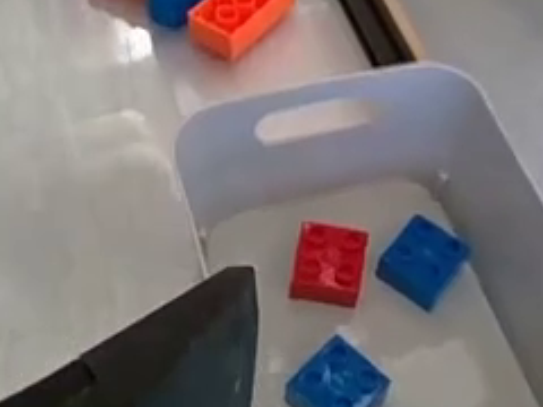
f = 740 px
What distance is the point at (123, 274) from the camera at? [centimetres]
Approximately 35.9 centimetres.
How far away from the viewer does the point at (532, 30) sit? [centimetres]
Approximately 161.6 centimetres.
how far is it the point at (317, 387) to the point at (123, 274)
[centimetres]
Approximately 11.3 centimetres.
Check which of the point at (372, 175) and the point at (317, 387) is farther from the camera.
The point at (372, 175).
